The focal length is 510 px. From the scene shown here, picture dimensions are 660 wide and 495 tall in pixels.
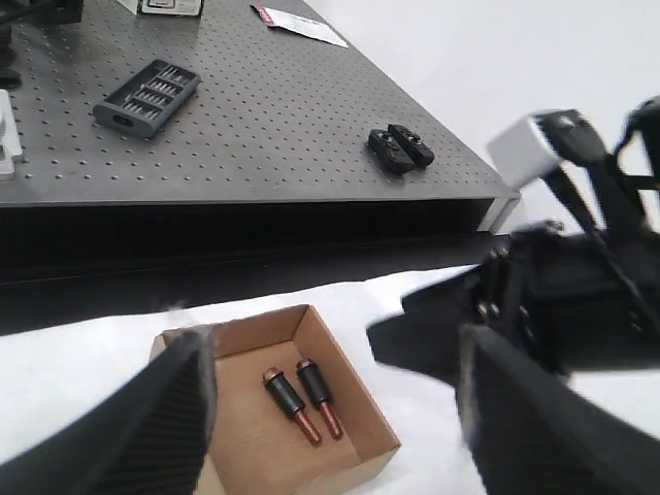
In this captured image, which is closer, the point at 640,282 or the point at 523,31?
the point at 640,282

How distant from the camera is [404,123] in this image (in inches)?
38.12

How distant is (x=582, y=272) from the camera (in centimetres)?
26.9

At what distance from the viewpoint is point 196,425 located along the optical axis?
0.103m

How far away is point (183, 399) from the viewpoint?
0.096m

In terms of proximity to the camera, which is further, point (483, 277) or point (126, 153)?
point (126, 153)

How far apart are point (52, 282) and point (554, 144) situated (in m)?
0.435

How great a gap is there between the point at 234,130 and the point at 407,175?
27.1 centimetres

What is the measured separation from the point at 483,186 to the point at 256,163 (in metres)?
0.408

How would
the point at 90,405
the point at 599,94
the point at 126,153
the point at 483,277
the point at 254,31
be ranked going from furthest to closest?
the point at 254,31 > the point at 599,94 > the point at 126,153 > the point at 90,405 > the point at 483,277

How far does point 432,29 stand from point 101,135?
2.403 ft

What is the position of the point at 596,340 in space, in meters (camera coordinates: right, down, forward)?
(0.134, 0.058, 0.259)

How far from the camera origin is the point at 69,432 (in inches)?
3.00

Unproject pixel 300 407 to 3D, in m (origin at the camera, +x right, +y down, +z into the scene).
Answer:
(-0.026, 0.156, 0.437)

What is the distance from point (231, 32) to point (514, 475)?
3.398 feet

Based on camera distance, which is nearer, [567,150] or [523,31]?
[567,150]

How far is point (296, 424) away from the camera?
1.443 ft

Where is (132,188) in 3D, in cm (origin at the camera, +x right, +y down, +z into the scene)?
(-19.8, -3.7, 51.0)

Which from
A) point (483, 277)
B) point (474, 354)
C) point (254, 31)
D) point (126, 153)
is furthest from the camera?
point (254, 31)

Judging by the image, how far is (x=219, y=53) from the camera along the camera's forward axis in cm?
89.6

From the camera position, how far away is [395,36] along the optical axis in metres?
1.148

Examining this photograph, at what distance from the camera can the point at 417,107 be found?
1.066 metres

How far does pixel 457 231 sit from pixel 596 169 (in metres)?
0.571
